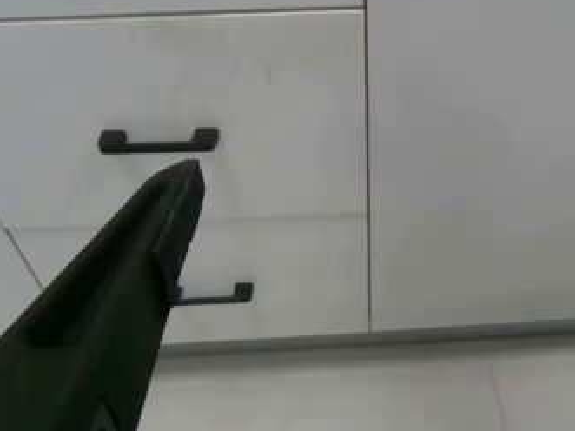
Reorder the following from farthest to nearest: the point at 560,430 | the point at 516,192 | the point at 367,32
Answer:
the point at 560,430 > the point at 516,192 > the point at 367,32

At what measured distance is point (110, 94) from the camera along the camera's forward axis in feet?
1.690

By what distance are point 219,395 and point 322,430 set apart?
0.149m

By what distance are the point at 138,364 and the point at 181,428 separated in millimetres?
733

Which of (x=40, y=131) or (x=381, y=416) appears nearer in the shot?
(x=40, y=131)

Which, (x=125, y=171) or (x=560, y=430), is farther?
(x=560, y=430)

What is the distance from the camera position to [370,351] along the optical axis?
2.665 ft

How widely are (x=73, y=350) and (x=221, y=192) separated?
49.3 centimetres

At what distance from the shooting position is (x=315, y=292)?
0.672 metres

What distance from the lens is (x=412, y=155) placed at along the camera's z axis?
0.534m

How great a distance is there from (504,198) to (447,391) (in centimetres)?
32.5

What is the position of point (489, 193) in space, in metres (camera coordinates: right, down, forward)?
(0.207, -0.022, 0.560)

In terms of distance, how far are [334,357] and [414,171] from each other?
1.207 feet

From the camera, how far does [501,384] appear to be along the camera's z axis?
752 mm

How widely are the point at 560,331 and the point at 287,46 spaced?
594 mm

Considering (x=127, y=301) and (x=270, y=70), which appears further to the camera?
(x=270, y=70)

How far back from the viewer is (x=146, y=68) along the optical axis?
1.623 ft

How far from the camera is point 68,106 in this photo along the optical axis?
0.528 meters

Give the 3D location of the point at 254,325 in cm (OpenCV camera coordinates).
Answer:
(-3.7, 13.5, 71.5)

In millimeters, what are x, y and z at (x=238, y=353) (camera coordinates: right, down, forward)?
(-65, 198, 838)

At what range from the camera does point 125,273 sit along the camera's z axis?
0.101 metres

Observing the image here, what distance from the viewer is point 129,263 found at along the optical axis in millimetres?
103

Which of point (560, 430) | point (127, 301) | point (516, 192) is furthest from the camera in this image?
point (560, 430)
